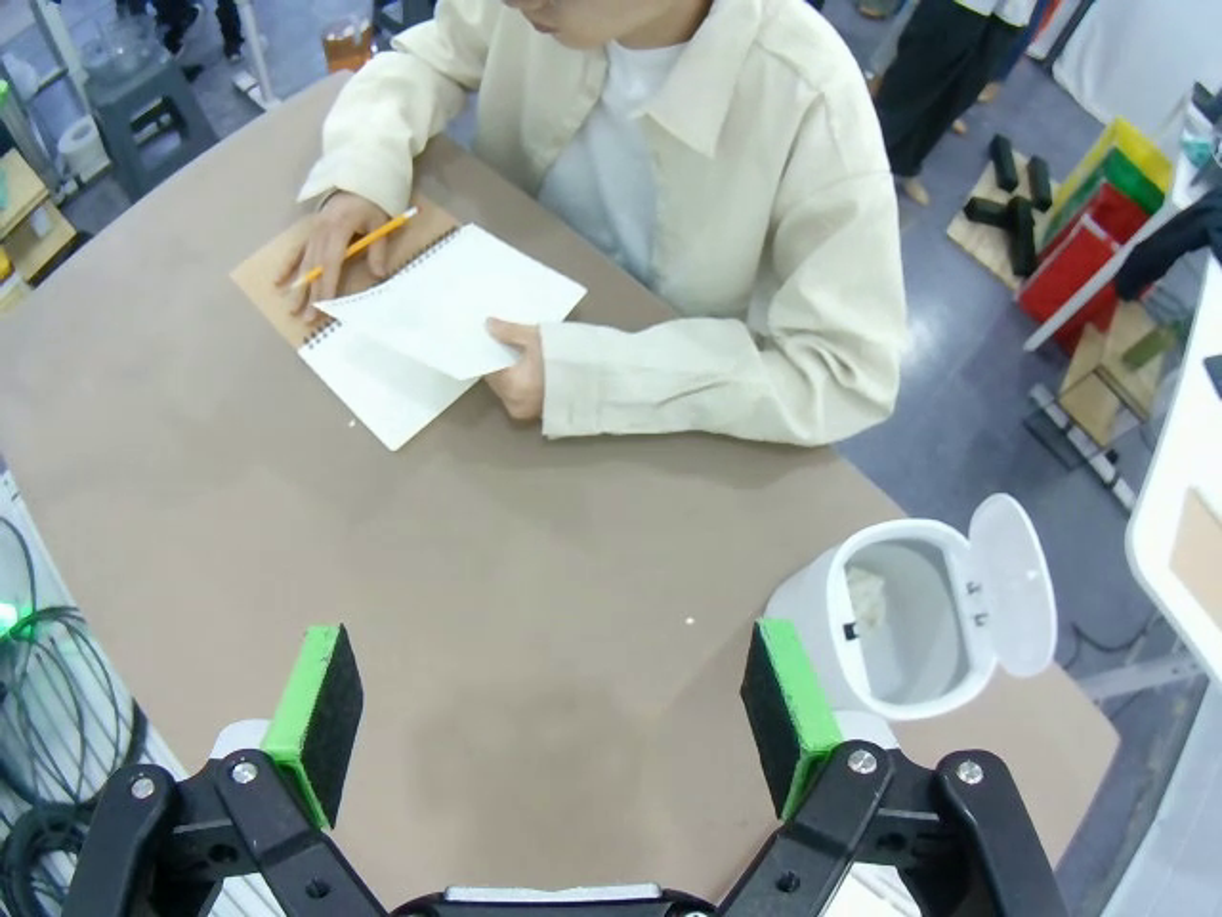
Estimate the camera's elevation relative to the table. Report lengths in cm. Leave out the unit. 53.3
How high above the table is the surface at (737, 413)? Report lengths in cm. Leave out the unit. 5.0
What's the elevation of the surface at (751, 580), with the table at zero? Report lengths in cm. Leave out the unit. 0.0
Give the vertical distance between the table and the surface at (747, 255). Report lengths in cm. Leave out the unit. 7.1
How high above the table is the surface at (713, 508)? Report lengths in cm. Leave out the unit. 0.0
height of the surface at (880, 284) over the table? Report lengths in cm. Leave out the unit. 12.2
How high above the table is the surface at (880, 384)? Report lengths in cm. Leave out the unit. 6.7
